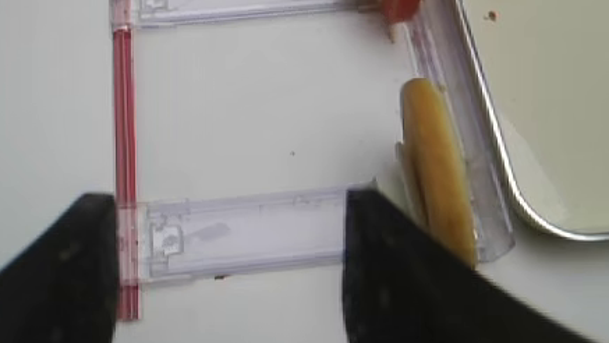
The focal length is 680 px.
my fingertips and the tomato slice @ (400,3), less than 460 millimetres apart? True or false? true
